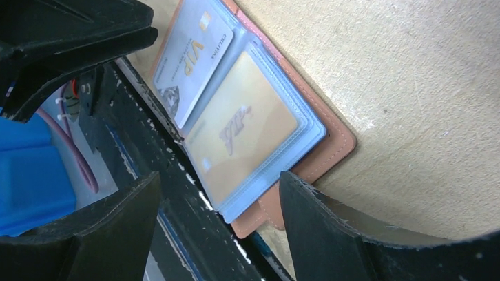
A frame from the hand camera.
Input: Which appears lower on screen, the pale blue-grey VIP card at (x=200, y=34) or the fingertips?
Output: the fingertips
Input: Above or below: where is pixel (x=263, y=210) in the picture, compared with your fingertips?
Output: below
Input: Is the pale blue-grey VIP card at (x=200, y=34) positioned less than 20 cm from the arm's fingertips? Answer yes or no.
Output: yes
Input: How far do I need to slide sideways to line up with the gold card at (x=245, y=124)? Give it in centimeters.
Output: right: 1.5 cm
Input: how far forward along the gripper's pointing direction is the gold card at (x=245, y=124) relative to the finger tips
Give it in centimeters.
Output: ~3.6 cm
